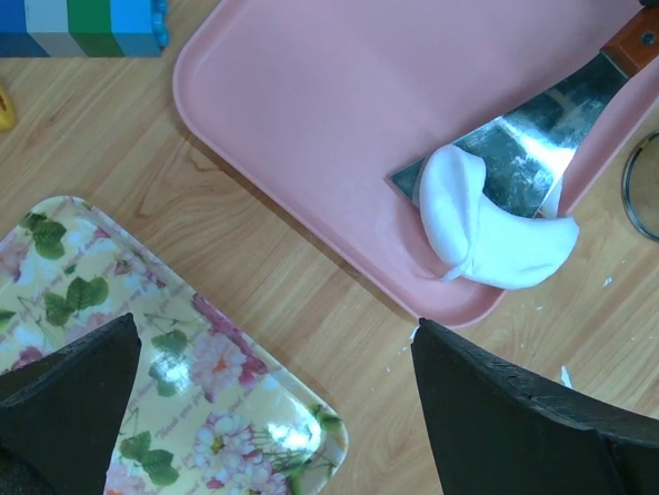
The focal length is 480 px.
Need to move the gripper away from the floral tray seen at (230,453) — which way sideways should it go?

Right

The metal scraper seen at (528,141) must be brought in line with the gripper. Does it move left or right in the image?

Left

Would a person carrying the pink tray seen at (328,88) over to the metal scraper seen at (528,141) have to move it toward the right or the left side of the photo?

Right

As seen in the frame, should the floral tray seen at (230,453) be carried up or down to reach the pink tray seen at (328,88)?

Up

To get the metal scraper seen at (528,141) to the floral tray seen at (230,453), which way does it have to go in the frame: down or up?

Down

